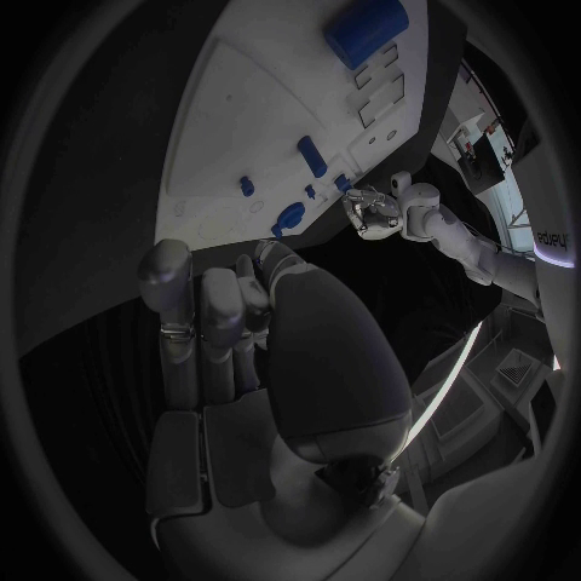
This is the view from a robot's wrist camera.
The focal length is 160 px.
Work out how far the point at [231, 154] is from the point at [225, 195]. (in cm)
around 4.3 cm
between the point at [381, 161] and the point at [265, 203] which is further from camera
the point at [381, 161]
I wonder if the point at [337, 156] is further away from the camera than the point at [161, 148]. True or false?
true
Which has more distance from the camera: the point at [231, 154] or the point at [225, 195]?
the point at [225, 195]
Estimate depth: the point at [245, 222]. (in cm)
around 23.8 cm
